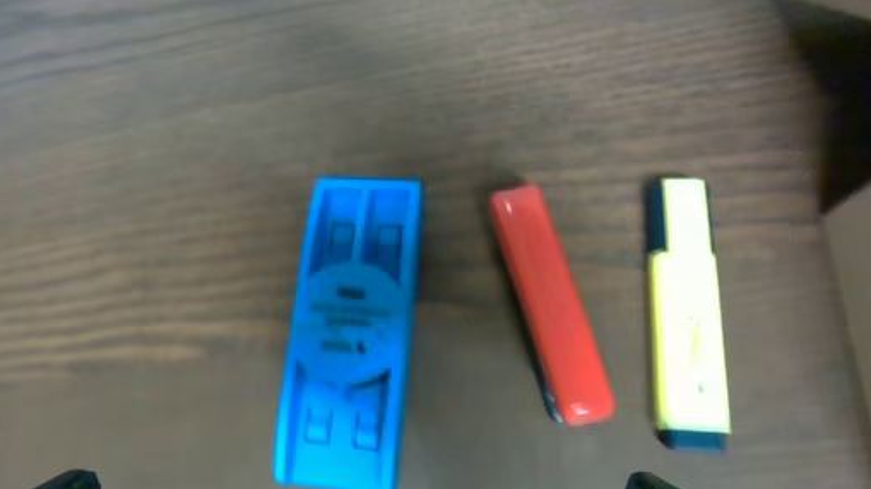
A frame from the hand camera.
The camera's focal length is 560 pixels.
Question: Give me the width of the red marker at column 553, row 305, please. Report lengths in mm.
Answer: Roughly 22mm

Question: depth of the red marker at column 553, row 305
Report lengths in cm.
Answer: Roughly 21.8cm

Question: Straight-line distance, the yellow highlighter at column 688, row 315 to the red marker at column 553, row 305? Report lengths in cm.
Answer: Roughly 6.1cm

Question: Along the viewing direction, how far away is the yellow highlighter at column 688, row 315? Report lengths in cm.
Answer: Roughly 22.8cm

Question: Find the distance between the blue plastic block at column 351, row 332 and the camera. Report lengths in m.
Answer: Roughly 0.239m

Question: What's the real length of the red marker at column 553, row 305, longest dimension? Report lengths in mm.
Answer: Roughly 102mm

